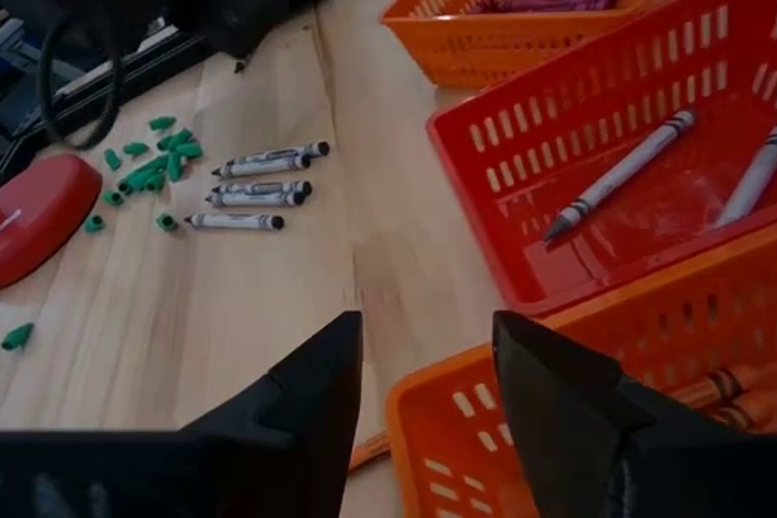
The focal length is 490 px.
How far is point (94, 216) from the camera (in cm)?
42.7
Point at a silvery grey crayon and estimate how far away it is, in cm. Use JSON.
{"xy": [679, 124], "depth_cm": 21.6}
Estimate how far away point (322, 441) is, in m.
0.066
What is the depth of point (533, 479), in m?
0.086
